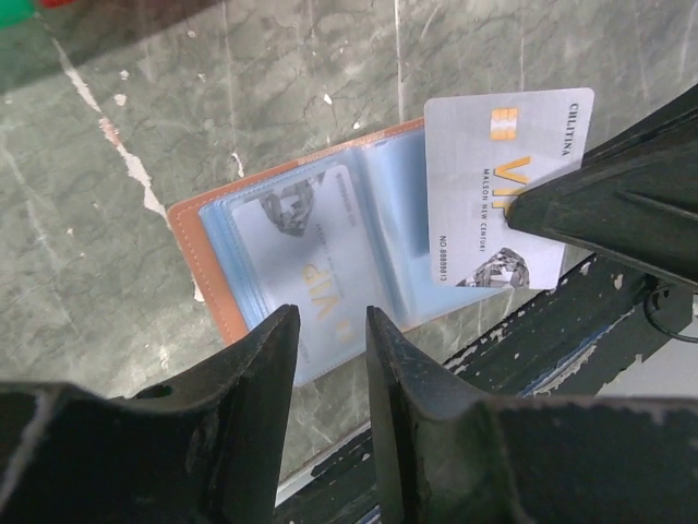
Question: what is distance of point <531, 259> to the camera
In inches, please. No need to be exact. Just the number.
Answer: 7

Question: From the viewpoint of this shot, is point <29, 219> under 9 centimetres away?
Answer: Nope

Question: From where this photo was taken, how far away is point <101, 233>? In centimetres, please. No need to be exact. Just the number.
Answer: 16

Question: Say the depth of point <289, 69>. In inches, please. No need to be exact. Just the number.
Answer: 7

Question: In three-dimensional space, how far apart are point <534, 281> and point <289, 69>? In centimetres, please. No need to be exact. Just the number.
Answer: 14

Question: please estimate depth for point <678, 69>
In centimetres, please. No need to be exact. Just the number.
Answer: 28

